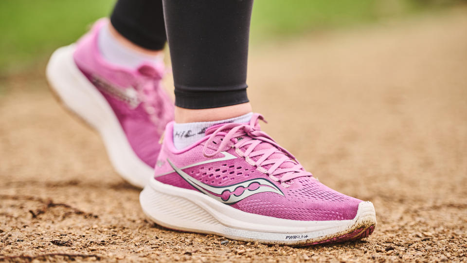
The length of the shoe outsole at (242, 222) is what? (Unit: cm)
roughly 25.6 cm

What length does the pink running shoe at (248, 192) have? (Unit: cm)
roughly 25.5 cm

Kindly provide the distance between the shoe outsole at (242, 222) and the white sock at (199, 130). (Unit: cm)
roughly 11.9 cm

